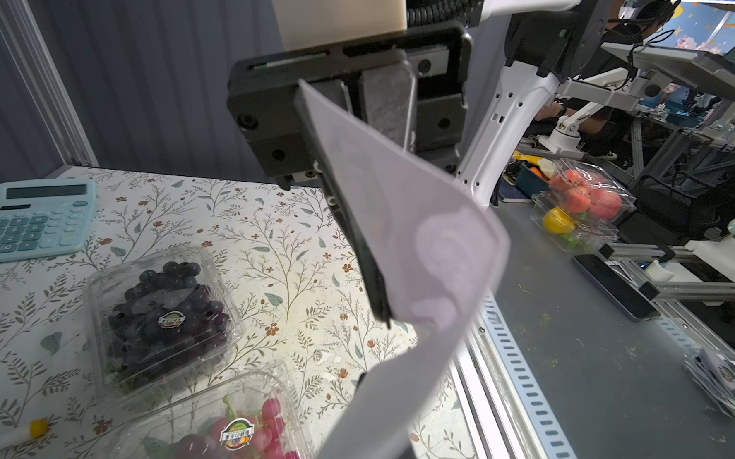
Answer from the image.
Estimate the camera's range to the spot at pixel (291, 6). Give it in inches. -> About 4.0 inches from the camera.
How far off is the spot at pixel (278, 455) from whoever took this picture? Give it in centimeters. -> Somewhere near 26.4 centimeters.
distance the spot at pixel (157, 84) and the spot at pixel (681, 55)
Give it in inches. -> Roughly 40.3 inches.
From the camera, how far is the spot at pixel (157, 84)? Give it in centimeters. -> 58.6 centimeters from the camera.
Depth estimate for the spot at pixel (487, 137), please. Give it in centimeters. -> 38.8 centimeters.
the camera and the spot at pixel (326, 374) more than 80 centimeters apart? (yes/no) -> no
